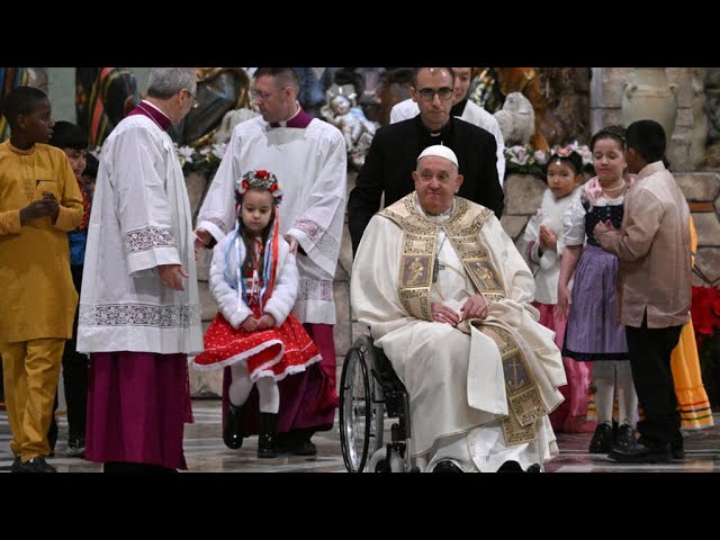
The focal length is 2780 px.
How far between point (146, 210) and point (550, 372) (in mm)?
1825

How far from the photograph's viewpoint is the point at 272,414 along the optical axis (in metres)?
13.5

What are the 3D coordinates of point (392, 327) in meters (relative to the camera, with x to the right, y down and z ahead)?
(0.13, 0.23, 11.21)

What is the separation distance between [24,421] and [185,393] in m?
0.73

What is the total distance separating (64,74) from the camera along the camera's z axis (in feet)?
68.2

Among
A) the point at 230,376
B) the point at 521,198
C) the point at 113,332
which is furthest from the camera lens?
the point at 521,198

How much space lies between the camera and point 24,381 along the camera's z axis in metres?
12.4

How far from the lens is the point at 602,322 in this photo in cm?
1366

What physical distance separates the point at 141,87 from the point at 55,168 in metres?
8.32

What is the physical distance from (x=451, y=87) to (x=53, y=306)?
2.02m

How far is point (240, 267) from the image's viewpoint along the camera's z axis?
13383 millimetres

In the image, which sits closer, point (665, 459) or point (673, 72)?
point (665, 459)

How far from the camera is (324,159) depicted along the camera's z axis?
47.4ft

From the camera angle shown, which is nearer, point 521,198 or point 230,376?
point 230,376

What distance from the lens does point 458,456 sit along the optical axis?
10781 mm

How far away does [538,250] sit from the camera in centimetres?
1627

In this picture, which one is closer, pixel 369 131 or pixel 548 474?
pixel 548 474

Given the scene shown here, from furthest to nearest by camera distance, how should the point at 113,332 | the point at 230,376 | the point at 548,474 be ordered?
1. the point at 230,376
2. the point at 113,332
3. the point at 548,474

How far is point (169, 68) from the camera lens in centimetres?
1213

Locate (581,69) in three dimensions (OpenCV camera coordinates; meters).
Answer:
(1.68, -1.53, 21.14)

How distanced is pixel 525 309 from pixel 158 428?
167 centimetres

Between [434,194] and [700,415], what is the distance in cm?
277

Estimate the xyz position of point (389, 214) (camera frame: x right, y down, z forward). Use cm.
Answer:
(13, -24, 1178)
